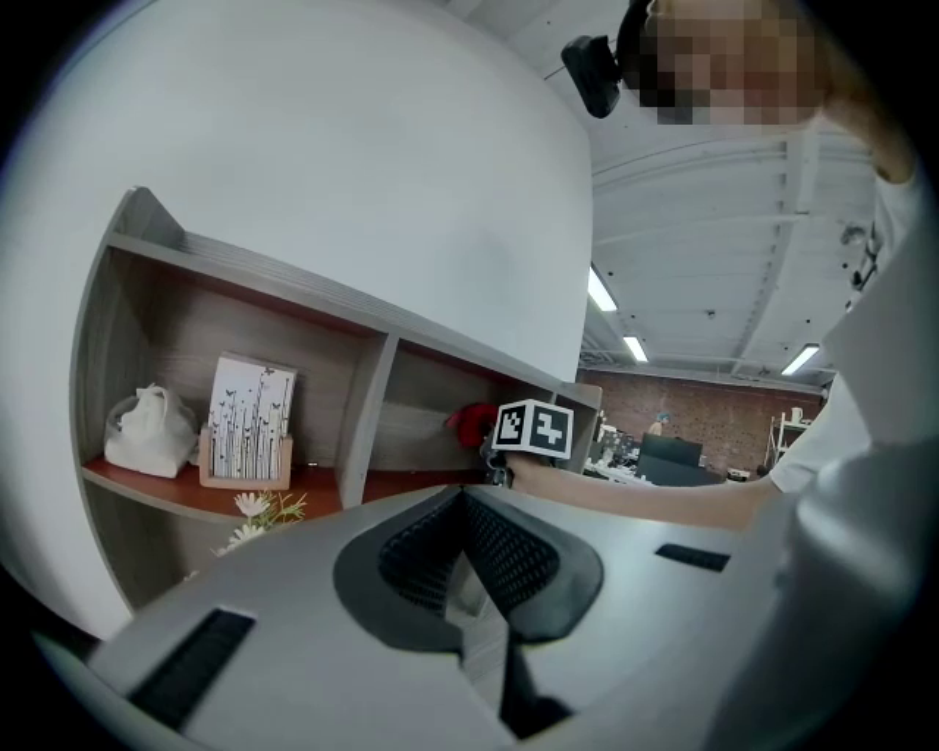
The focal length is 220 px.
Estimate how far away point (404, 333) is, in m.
0.22
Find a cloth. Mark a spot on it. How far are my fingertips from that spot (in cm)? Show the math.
Where the fingertips would meet: pixel (484, 477), depth ≈ 11.0 cm
Cloth: pixel (473, 423), depth ≈ 42.3 cm
Forward = object depth - fingertip depth = 42.3 - 11.0 = 31.3 cm
Right of the fingertips ≈ 0.0 cm
Down from the fingertips ≈ 3.9 cm
Straight-line distance = √(forward² + right² + down²) = √(31.3² + 0.0² + 3.9²) = 31.5 cm
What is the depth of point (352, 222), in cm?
27.6
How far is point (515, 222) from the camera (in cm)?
48.5
